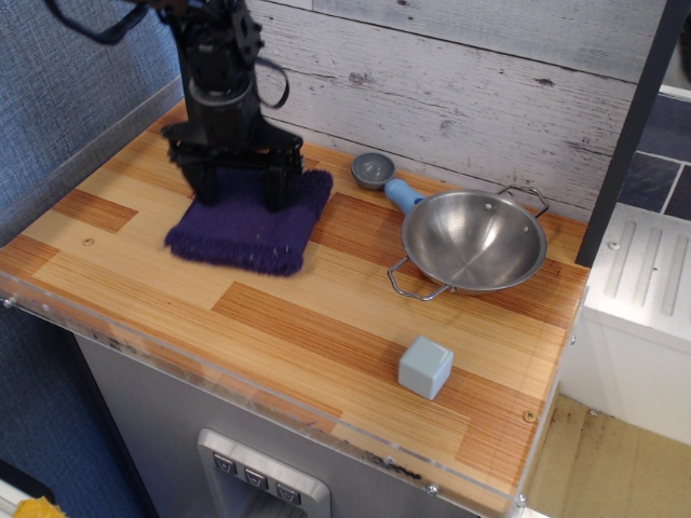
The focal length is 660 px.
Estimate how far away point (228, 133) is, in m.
0.458
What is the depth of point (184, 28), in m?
0.422
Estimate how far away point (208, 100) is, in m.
0.428
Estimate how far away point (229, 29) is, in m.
0.419
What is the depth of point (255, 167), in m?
0.489
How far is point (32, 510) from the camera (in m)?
0.264
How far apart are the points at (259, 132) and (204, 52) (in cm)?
8.0
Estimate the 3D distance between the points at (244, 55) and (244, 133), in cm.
6.1
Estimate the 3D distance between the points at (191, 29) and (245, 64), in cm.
4.5
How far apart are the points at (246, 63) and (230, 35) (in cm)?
1.9
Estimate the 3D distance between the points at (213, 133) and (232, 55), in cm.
6.4
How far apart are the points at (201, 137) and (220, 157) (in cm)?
2.1
